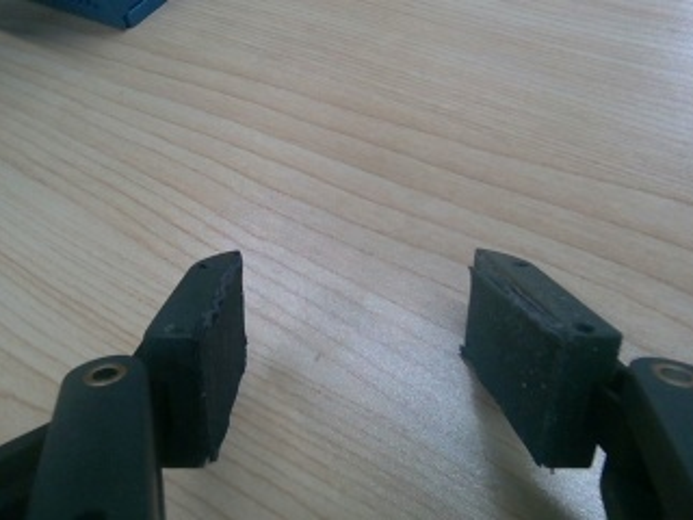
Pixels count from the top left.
In this image, the depth of the spot at [427, 276] is roughly 12.1 cm.
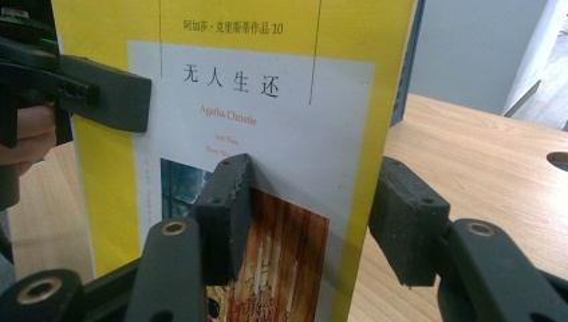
In this image, the depth of the spot at [327, 161] is roughly 8.2 cm.
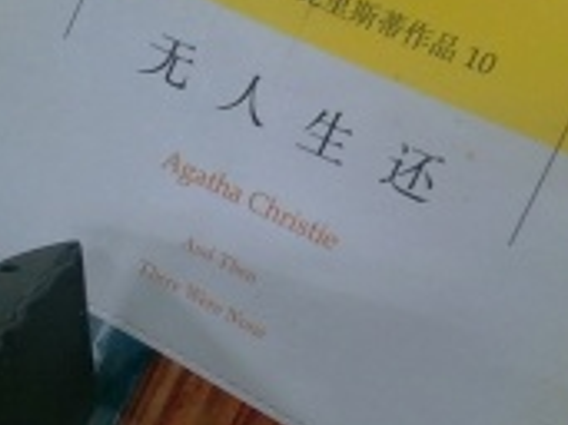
In this image, the depth of the spot at [330, 413] is roughly 9.3 cm.
